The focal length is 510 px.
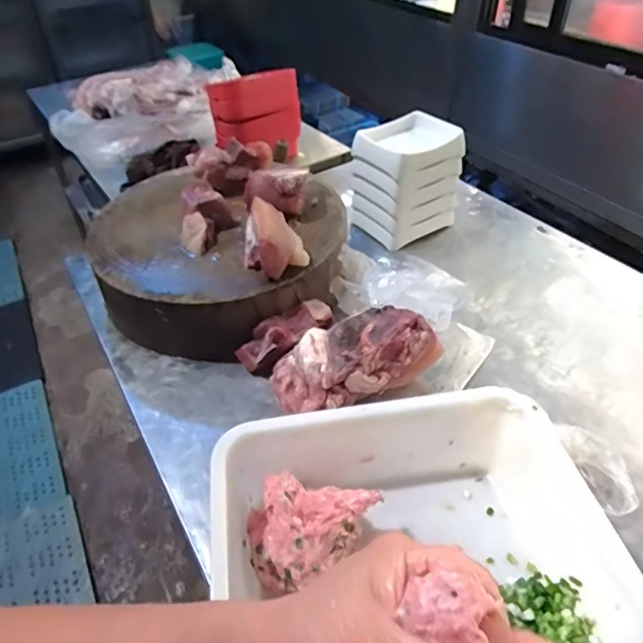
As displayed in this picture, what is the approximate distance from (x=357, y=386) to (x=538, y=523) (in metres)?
0.232

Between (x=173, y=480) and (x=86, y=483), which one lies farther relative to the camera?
(x=86, y=483)

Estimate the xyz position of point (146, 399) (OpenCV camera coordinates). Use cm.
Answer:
(-23.7, 10.4, 68.8)

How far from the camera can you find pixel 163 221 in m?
0.797

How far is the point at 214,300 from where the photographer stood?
2.170 feet

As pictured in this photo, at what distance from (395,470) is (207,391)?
0.894ft

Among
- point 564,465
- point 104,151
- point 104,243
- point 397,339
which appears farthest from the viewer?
point 104,151

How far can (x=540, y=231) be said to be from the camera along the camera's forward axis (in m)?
0.937

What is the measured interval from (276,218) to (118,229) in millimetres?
277

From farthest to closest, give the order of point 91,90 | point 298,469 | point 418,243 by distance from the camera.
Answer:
1. point 91,90
2. point 418,243
3. point 298,469

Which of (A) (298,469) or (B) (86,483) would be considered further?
(B) (86,483)

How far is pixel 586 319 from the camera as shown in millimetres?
766

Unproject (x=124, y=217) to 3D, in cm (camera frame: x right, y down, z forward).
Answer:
(-32.4, -17.2, 81.8)

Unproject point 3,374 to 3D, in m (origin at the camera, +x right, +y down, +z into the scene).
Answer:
(-1.082, 0.180, 1.709)

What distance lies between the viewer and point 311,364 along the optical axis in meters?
0.625

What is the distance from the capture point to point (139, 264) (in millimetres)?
727

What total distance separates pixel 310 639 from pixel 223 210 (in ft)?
2.129

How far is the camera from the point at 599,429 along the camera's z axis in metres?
0.623

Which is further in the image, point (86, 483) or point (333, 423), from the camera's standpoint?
point (86, 483)

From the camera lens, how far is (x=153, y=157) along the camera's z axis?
1087mm

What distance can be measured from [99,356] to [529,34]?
1625 mm

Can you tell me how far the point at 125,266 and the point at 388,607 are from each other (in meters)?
0.617

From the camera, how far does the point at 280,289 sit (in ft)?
2.272
